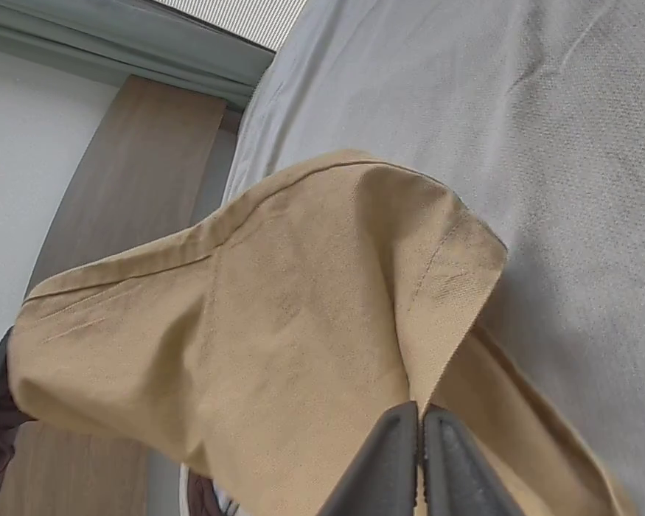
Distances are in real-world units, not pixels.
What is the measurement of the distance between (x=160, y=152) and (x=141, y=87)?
30.5 centimetres

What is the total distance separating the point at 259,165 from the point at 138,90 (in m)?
0.87

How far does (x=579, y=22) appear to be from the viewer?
126 mm

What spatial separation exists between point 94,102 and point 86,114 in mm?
69

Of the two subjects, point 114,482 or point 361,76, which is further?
point 114,482

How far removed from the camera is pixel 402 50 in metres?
0.30

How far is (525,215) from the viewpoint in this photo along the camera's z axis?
5.80 inches

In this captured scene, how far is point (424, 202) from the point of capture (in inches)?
5.08

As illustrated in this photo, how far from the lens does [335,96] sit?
439 millimetres

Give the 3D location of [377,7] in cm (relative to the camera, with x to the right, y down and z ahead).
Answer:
(5.3, -29.3, 39.0)

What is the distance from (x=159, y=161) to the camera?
123.0cm

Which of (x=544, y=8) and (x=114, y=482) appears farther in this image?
(x=114, y=482)

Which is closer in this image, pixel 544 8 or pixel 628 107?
pixel 628 107

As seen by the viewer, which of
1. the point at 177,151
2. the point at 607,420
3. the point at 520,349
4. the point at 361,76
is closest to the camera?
the point at 607,420

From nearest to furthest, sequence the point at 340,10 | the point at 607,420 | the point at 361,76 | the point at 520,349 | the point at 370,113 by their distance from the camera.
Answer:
the point at 607,420
the point at 520,349
the point at 370,113
the point at 361,76
the point at 340,10

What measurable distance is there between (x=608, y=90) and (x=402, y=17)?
0.871 feet

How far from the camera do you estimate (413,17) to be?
0.964ft

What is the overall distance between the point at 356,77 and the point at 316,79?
18.5 centimetres

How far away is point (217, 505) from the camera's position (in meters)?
0.49

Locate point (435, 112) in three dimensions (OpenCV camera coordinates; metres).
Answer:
(0.072, -0.095, 0.230)

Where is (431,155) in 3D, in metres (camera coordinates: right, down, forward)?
(0.067, -0.064, 0.225)

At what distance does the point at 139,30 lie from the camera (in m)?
1.12

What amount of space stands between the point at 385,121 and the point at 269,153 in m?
0.44
